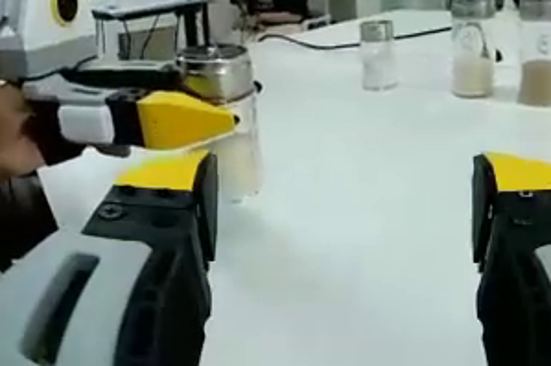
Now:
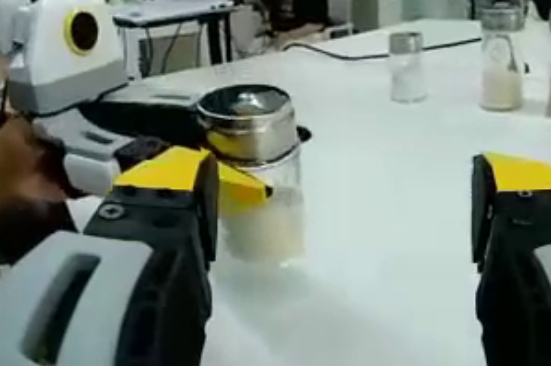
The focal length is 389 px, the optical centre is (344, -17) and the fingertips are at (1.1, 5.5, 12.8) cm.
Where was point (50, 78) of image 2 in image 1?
[38, 44]
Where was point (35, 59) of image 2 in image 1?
[26, 27]
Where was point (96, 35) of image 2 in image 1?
[76, 10]
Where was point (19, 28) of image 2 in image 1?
[7, 3]
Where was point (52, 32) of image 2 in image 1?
[40, 3]
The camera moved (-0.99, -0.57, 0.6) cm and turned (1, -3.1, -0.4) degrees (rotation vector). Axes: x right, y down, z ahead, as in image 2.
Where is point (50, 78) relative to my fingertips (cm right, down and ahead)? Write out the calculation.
In image 1: (38, 44)
Lens distortion: too large to triangulate
Depth ≈ 15.7 cm
Right of the camera ≈ -15.5 cm
Down from the camera ≈ 5.0 cm
From the fingertips = (right, down, depth) - fingertips = (-15.5, 5.0, 15.7) - (1.1, 5.5, 12.8) = (-16.6, -0.5, 2.9) cm
Would closing now pinch that exact spot? no
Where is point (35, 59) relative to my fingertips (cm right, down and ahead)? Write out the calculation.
In image 1: (26, 27)
Lens distortion: too large to triangulate
Depth ≈ 15.1 cm
Right of the camera ≈ -16.0 cm
Down from the camera ≈ 4.0 cm
From the fingertips = (right, down, depth) - fingertips = (-16.0, 4.0, 15.1) - (1.1, 5.5, 12.8) = (-17.1, -1.5, 2.3) cm
Would closing now pinch that exact spot? no
